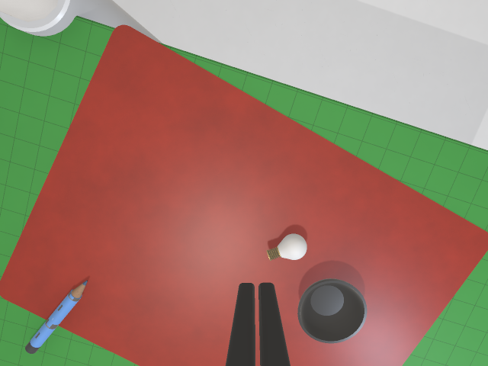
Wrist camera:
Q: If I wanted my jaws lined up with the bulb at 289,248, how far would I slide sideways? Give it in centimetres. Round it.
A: 4 to the right
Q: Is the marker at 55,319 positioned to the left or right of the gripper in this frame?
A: left
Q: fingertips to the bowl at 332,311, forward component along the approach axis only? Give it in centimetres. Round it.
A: 27
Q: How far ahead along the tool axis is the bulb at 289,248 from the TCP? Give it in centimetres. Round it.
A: 24
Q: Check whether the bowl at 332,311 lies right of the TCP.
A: Yes.
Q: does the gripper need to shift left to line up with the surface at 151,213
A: Yes.
